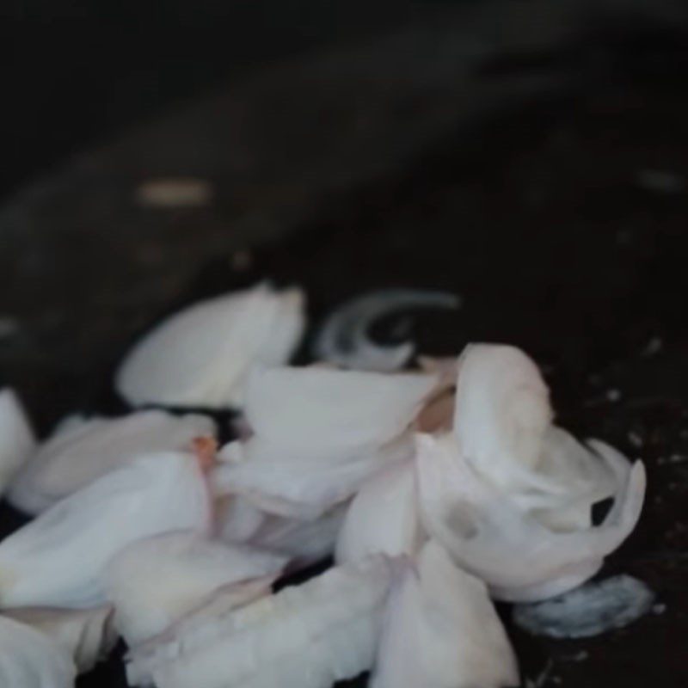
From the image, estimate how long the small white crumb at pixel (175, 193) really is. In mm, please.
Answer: 12mm.
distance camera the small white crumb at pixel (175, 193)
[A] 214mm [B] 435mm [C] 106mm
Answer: B
